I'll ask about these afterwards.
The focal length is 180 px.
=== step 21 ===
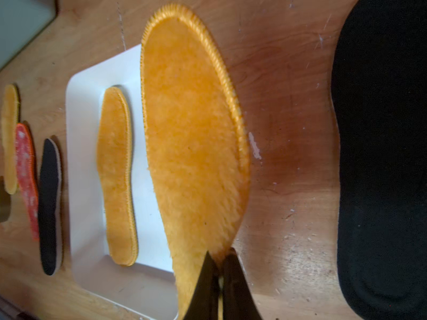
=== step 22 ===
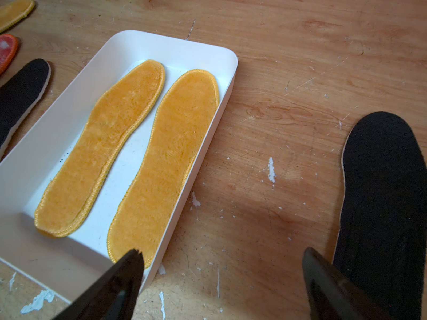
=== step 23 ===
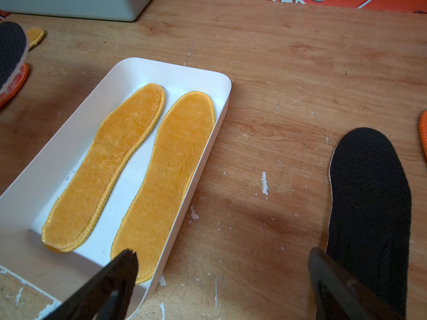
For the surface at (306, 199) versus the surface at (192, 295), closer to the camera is the surface at (192, 295).
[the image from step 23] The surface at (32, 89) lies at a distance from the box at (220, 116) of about 36.7cm.
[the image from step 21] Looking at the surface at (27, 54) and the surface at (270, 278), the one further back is the surface at (27, 54).
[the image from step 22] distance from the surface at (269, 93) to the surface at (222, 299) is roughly 22.7cm
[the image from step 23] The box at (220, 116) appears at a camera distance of 22.5cm.
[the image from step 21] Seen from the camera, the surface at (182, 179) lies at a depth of 12.2cm.
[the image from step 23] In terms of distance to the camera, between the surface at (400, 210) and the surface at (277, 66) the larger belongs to the surface at (277, 66).
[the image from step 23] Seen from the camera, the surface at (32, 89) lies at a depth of 34.1cm.
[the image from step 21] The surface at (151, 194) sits 24.6cm from the camera.
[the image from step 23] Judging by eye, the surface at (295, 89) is 27.8cm from the camera.
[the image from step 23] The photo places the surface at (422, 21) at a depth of 32.2cm.
